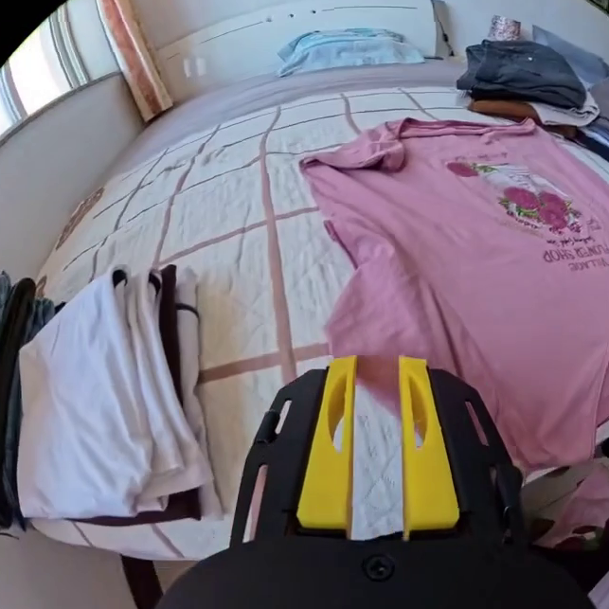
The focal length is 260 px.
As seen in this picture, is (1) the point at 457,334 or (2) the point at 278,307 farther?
(2) the point at 278,307

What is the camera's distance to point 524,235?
0.25 metres

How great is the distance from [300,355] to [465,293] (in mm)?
169

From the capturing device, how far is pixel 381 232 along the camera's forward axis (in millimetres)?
293

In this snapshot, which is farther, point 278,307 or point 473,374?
point 278,307

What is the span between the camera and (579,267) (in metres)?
0.20

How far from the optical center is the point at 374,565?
36 millimetres

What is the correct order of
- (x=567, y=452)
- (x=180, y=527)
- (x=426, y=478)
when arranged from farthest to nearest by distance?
1. (x=180, y=527)
2. (x=567, y=452)
3. (x=426, y=478)

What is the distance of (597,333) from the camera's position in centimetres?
16.1

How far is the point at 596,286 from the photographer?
18.7 centimetres

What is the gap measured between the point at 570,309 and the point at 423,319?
0.18 meters

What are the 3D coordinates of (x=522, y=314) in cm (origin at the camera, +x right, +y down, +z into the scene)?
(20.5, 0.0, 19.7)

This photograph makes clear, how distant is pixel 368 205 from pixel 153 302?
273mm

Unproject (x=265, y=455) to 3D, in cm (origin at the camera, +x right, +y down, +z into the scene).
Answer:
(-1.4, 4.6, 7.4)

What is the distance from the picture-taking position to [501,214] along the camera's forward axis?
275 millimetres

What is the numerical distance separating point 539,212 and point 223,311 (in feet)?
1.41

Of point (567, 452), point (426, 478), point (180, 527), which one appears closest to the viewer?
point (426, 478)

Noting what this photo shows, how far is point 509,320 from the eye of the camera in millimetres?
198

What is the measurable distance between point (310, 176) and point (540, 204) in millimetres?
353

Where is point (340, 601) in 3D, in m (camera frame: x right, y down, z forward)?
(0.003, 0.055, 0.029)

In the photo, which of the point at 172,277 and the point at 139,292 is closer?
the point at 139,292

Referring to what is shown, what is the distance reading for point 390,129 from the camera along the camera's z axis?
46.4 cm

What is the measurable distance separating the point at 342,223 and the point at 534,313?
239 millimetres
